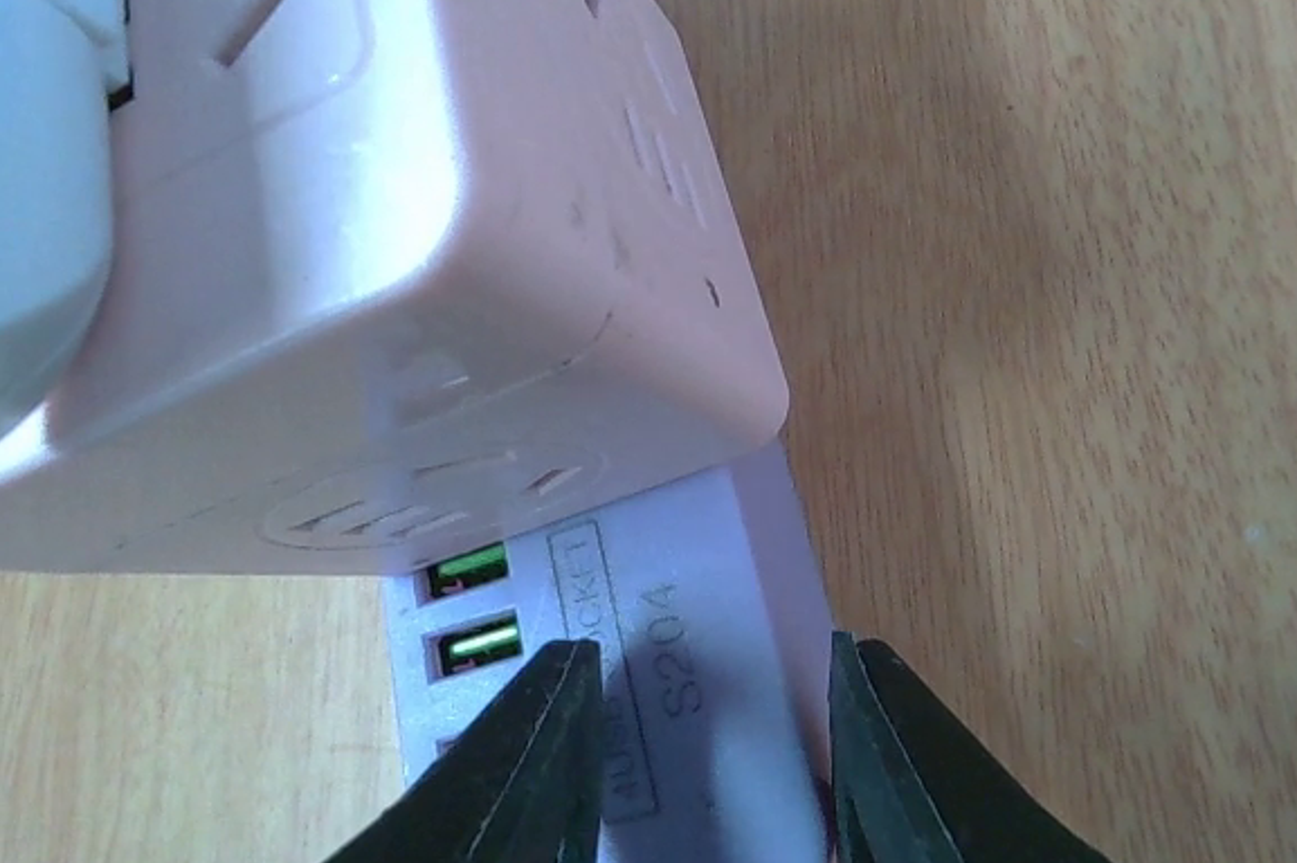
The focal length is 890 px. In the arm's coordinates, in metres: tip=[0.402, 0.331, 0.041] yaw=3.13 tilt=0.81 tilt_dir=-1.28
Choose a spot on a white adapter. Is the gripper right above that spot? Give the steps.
White adapter: pixel (432, 302)
Going straight down, the gripper lands at: (714, 686)
Error right in the picture: about 0.003 m
Error up in the picture: about 0.021 m
Picture right, in the arm's axes = (cos(yaw), sin(yaw)) = (cos(3.13), sin(3.13)) = (-1.000, 0.012)
Picture up, in the arm's axes = (-sin(yaw), cos(yaw)) = (-0.012, -1.000)
Move = error right * picture right + error up * picture up = 0.003 * (-1.000, 0.012) + 0.021 * (-0.012, -1.000) = (-0.003, -0.021) m
New position = tip + move = (0.402, 0.331) + (-0.003, -0.021) = (0.399, 0.310) m
Distance to move = sqrt((-0.003)^2 + (-0.021)^2) = 0.021 m
Lined up (within 0.02 m)? 0.021 >= 0.02, so no
